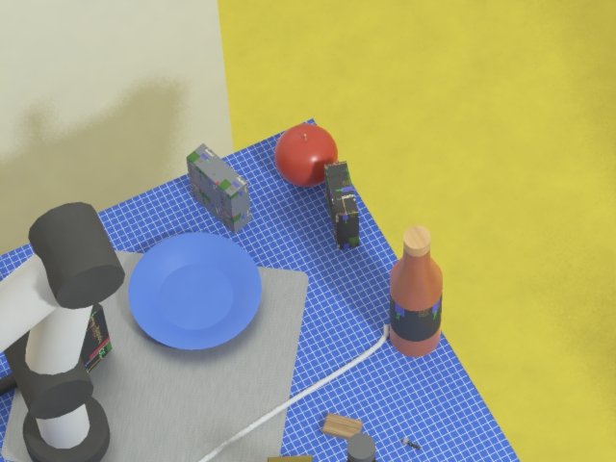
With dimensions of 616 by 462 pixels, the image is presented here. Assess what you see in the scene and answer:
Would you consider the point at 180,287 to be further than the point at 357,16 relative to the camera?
No

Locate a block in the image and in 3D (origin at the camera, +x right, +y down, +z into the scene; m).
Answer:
[341, 426], at (0.038, 0.225, 2.656)

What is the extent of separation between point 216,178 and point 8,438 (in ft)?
1.279

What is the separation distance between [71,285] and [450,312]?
120.5 cm

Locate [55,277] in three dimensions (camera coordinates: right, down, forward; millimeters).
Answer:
(-253, 47, 2311)

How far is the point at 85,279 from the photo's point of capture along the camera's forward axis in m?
2.311

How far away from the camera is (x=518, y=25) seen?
3679 mm

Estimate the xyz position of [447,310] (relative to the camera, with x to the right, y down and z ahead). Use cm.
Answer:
(20.6, 11.8, 342.7)

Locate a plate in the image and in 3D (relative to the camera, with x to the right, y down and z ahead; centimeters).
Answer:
(194, 291), at (-13.5, 7.2, 275.9)

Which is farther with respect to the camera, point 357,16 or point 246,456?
point 357,16

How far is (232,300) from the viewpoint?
9.026 feet

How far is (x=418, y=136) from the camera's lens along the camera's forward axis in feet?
11.749

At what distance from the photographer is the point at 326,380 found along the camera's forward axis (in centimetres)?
269.4

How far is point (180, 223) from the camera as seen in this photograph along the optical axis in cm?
281.3

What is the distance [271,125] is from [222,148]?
0.144m

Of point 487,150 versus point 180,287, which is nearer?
point 180,287

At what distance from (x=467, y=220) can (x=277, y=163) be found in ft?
2.485

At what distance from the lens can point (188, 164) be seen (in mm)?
2765

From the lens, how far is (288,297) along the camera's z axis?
2755mm
